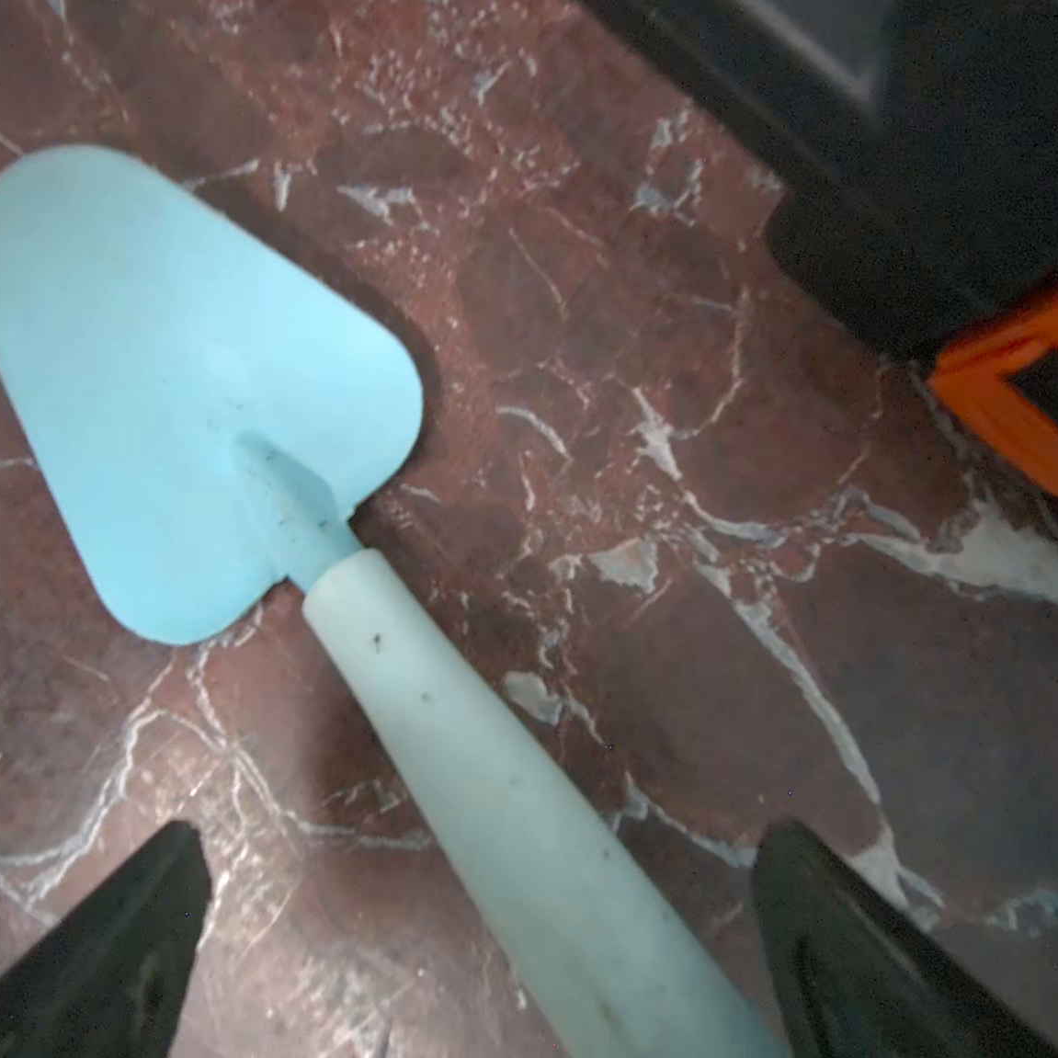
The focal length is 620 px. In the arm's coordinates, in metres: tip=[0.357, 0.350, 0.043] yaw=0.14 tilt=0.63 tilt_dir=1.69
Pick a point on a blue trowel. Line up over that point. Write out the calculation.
Blue trowel: pixel (184, 386)
Where the gripper would land: (482, 851)
Offset right in the image ≈ -0.062 m
Offset up in the image ≈ 0.077 m
Image right, in the arm's axes = (cos(yaw), sin(yaw)) = (cos(0.14), sin(0.14)) = (0.990, 0.140)
Image up, in the arm's axes = (-sin(yaw), cos(yaw)) = (-0.140, 0.990)
Move = offset right × image right + offset up × image up = -0.062 × (0.990, 0.140) + 0.077 × (-0.140, 0.990) = (-0.072, 0.068) m
Goal = tip + move = (0.357, 0.350) + (-0.072, 0.068) = (0.285, 0.418) m
Length of the move = √((-0.072)² + 0.068²) = 0.099 m
Lined up to begin with (within 0.02 m)? 0.099 ≥ 0.02, so no
